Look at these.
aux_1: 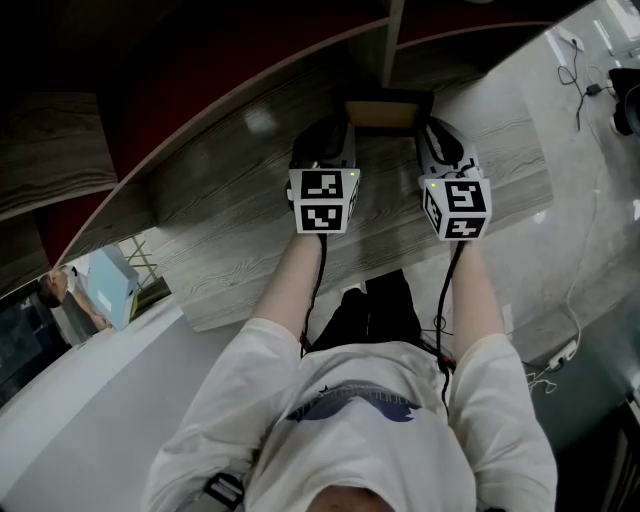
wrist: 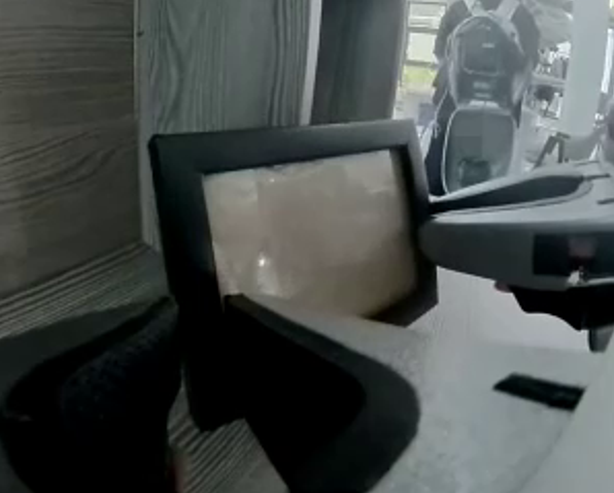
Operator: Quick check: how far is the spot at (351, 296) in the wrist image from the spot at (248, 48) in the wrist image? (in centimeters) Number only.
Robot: 13.1
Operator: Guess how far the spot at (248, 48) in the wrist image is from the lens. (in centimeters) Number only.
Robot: 13.2
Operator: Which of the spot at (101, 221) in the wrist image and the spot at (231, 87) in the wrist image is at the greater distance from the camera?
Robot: spot at (101, 221) in the wrist image
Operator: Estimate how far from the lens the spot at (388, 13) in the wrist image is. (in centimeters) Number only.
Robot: 30.0
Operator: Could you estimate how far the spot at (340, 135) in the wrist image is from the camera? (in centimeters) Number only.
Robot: 13.7
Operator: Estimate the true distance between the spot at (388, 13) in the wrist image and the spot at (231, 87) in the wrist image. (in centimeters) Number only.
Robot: 27.0
